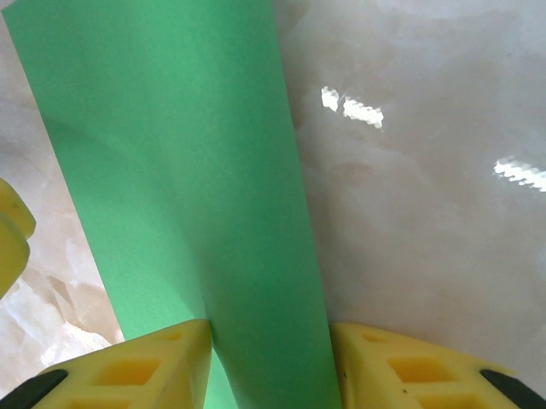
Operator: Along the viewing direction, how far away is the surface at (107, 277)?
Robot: 114 millimetres, roughly.
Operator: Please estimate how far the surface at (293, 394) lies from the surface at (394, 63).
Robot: Roughly 76 millimetres in a straight line.
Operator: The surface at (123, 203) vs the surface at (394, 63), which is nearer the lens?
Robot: It's the surface at (394, 63).
